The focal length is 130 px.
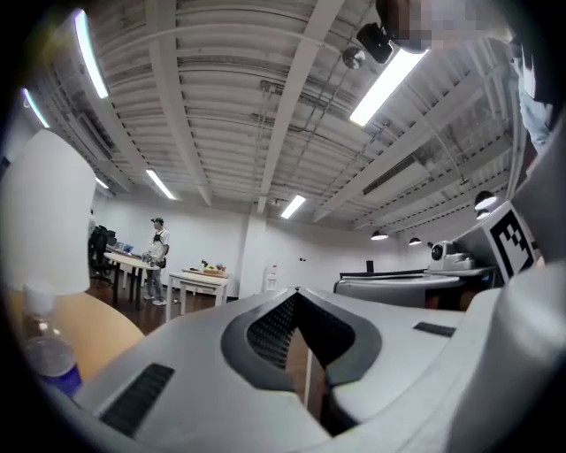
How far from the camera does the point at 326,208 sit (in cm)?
359.2

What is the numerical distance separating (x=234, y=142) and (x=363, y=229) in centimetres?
521.8

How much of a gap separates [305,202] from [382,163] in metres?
2.211

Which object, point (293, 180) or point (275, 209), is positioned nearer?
point (293, 180)

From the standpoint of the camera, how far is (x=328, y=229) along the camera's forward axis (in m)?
4.505

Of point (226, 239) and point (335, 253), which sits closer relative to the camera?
point (226, 239)

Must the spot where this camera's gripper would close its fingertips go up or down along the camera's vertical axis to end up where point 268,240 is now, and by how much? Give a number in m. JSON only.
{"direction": "down", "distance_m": 0.461}

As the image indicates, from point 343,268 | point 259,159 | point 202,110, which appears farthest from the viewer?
point 343,268

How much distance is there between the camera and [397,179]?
2.039 m

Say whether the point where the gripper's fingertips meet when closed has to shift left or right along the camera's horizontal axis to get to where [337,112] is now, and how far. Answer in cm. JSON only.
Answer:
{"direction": "right", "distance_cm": 58.4}

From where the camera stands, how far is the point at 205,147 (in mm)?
1949

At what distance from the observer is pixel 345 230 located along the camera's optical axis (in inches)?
185.91

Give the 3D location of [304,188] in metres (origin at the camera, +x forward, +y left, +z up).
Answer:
(3.099, -0.304, 0.819)

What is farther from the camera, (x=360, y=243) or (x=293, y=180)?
(x=360, y=243)

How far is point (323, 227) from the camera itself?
446.4 centimetres

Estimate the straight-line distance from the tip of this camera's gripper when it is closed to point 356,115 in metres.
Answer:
1.482

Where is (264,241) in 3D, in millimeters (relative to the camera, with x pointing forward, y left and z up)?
(3620, 747, -519)

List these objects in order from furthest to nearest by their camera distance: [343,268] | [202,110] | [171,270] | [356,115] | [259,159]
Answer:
[343,268]
[171,270]
[259,159]
[202,110]
[356,115]

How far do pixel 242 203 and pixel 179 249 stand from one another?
2.186m

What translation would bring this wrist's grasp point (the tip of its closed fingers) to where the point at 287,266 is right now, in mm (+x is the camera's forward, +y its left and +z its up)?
(3616, 123, -1230)

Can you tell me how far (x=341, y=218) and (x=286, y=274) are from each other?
2.802m

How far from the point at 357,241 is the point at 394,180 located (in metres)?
3.118

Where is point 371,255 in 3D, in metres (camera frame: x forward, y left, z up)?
(4.765, -3.178, -1.313)

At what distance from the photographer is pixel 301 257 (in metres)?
3.924

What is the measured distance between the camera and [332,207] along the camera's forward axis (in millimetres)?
3370

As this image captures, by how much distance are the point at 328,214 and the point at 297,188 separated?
1794 mm

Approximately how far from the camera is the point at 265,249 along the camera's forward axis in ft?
12.069
